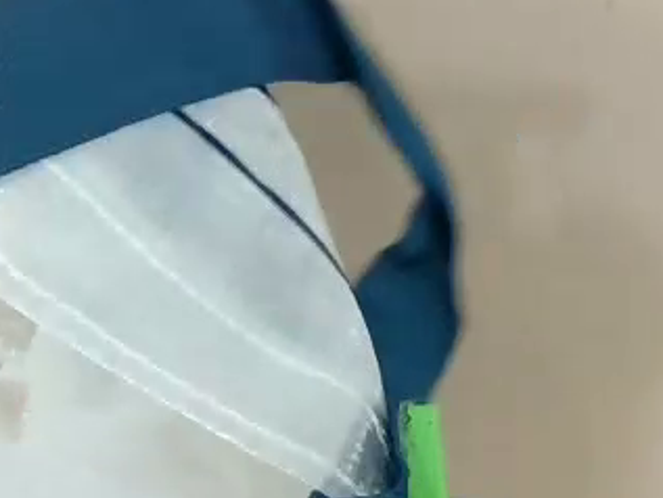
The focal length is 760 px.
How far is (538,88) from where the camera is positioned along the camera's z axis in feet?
0.989

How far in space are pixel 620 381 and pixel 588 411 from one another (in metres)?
0.018

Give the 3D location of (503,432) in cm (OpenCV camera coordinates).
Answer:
(7.4, 7.9, 31.5)

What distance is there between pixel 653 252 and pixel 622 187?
3.0cm

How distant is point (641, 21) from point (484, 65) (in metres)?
0.071

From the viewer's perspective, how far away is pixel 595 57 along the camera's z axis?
0.295 m

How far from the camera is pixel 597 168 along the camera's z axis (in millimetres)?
299

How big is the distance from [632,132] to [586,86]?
0.089 feet

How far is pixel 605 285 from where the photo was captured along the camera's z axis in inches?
11.88

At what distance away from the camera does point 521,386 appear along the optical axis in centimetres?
31.2

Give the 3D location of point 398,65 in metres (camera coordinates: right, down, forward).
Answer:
(0.028, -0.077, 0.312)

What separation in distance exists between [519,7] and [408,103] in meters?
0.063

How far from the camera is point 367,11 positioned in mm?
313

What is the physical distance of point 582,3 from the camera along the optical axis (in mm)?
295

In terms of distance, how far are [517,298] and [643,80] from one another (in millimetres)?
106

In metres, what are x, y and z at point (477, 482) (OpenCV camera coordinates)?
(0.065, 0.102, 0.318)

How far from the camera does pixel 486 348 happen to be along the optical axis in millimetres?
314

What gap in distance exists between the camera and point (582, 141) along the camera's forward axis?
299 mm
